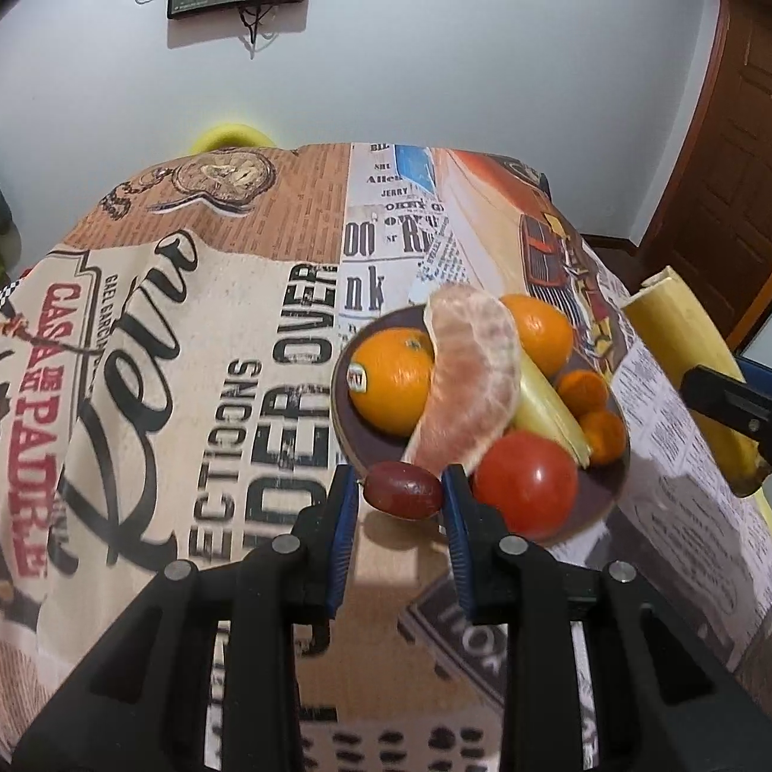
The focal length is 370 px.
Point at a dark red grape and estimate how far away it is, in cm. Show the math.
Pixel: (404, 491)
Endpoints: (394, 516), (413, 465)
Span in the image = sqrt((413 - 394)^2 + (516 - 465)^2) = 54 px
Real span ≈ 1.8 cm
Distance from the camera = focal length * real span / span in the image = 370 * 1.8 / 54 = 12.3 cm
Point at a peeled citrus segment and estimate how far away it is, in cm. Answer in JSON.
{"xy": [470, 386], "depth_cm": 16.5}
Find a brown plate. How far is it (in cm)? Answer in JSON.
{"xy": [610, 495], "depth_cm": 17.6}
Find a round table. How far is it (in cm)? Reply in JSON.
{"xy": [164, 367], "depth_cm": 20.9}
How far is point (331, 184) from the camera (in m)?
0.387
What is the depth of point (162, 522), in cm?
14.8
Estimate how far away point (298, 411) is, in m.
0.208
